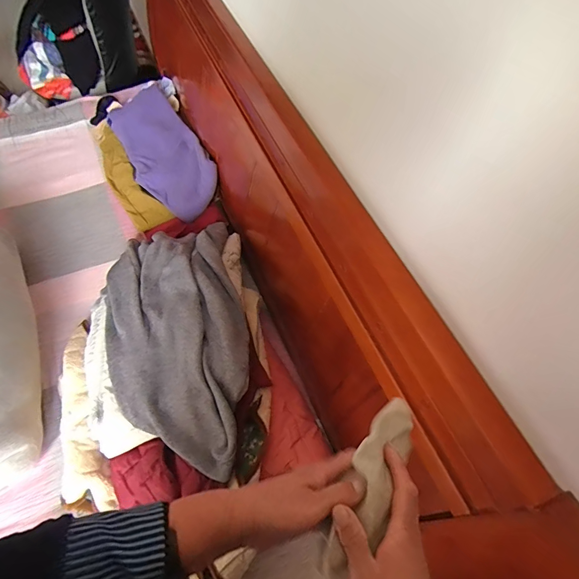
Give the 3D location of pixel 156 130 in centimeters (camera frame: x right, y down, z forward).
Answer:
(-39.5, -47.5, 115.0)

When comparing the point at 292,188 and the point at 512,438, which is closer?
the point at 512,438

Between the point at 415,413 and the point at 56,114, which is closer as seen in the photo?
the point at 415,413

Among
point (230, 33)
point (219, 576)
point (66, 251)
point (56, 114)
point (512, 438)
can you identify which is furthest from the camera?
point (56, 114)

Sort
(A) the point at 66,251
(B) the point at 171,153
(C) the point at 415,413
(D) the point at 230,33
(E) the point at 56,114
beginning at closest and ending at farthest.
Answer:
(C) the point at 415,413 < (D) the point at 230,33 < (A) the point at 66,251 < (B) the point at 171,153 < (E) the point at 56,114

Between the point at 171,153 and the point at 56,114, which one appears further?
the point at 56,114

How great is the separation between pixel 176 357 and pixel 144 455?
7.82 inches

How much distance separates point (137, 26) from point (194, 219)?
166.4cm

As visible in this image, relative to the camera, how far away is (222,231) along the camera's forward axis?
3.247 ft

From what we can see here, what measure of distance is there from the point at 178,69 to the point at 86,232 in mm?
553

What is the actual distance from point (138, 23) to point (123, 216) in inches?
61.53

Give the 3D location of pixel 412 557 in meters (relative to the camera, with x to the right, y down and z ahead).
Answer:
(0.099, 0.215, 0.310)

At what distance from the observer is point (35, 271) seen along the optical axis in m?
0.977

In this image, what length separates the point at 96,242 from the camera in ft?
3.521

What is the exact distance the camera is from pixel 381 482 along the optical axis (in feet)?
1.137

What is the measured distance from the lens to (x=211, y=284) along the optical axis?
81.3 centimetres

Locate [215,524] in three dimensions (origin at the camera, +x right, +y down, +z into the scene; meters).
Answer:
(-0.062, 0.199, 0.327)

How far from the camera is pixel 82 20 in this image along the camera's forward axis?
1229mm

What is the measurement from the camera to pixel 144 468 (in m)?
0.710

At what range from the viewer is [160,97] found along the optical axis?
1.167 metres

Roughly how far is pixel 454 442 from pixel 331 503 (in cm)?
21.8

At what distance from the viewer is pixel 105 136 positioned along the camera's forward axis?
3.953 feet

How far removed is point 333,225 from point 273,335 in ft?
1.479
